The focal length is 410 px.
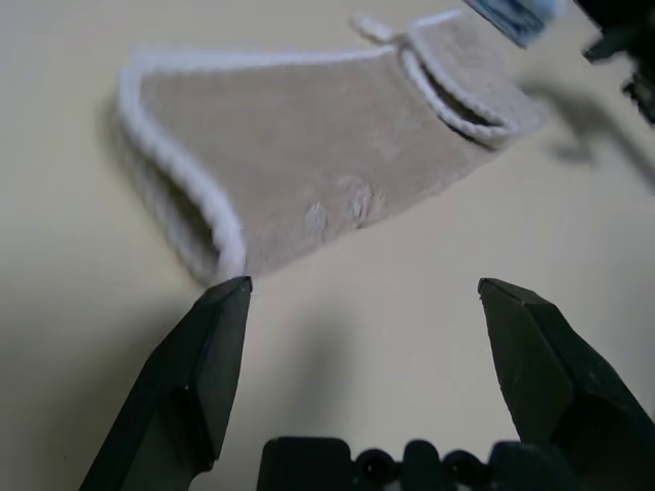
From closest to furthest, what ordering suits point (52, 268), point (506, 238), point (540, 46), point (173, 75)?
point (52, 268) → point (173, 75) → point (506, 238) → point (540, 46)

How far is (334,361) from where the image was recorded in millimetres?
183

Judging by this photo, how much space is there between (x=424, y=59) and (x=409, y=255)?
0.539 ft

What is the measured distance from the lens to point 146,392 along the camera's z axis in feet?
0.249

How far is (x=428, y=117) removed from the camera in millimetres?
299

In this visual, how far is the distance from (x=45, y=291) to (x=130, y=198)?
0.164 ft

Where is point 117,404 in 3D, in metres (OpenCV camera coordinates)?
(-0.072, 0.053, 0.139)

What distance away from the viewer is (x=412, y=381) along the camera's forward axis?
19.7 cm

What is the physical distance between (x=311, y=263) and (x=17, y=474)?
0.431ft

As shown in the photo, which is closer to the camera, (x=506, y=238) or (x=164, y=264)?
(x=164, y=264)

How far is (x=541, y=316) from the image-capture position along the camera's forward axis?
0.092 metres

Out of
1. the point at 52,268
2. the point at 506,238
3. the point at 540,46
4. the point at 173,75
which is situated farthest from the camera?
the point at 540,46

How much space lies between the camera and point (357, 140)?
25.3 centimetres

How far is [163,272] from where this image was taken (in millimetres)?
166

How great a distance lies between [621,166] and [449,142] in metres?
0.289

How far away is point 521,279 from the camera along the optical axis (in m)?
0.273

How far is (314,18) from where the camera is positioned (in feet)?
1.008

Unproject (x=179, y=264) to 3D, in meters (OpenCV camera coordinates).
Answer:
(-0.062, 0.005, 0.171)

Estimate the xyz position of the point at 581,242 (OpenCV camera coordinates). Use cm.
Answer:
(21.1, -0.8, 33.3)

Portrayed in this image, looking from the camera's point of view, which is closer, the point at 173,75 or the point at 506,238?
the point at 173,75

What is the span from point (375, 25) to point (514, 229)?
0.208 meters

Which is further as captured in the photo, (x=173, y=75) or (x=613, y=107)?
(x=613, y=107)

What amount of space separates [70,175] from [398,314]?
165 mm
